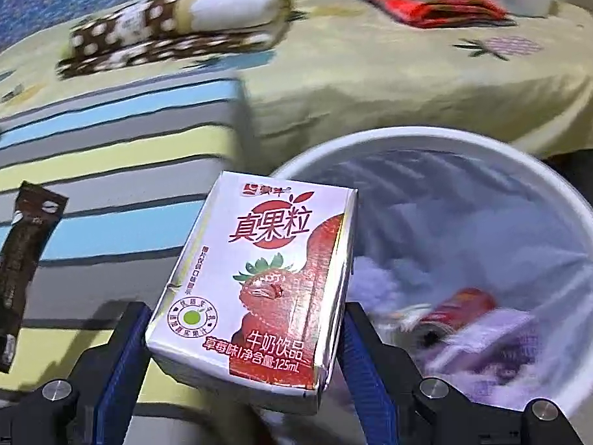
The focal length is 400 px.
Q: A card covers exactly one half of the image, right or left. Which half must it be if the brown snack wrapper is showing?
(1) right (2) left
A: 1
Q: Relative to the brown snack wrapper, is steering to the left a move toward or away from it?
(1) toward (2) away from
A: 1
